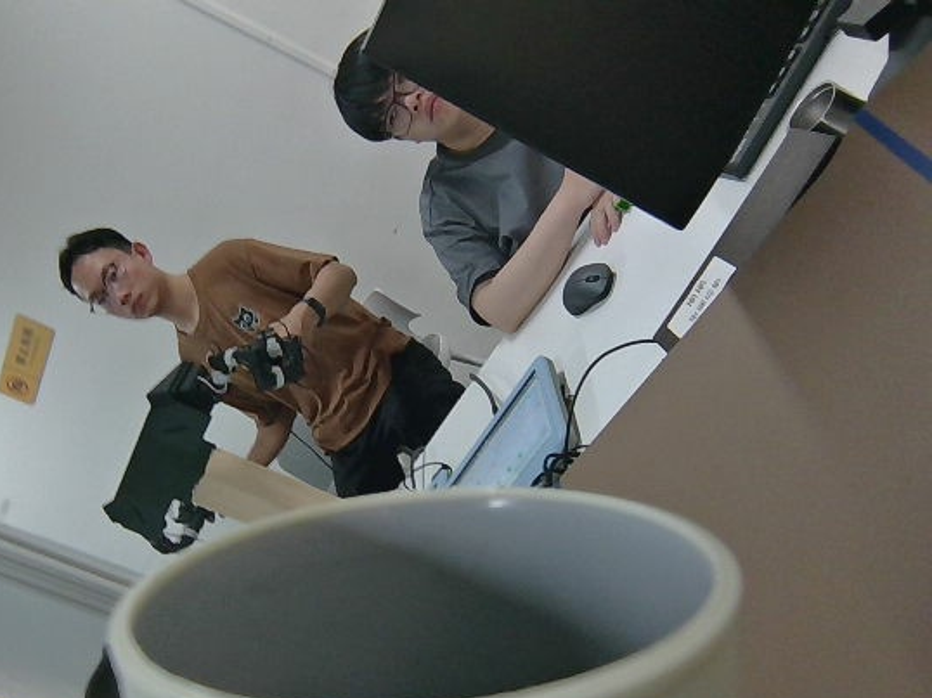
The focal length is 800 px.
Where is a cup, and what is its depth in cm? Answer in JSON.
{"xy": [453, 659], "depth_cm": 15.2}
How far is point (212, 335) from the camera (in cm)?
200.8
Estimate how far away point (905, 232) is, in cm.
49.6
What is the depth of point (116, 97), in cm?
246.0
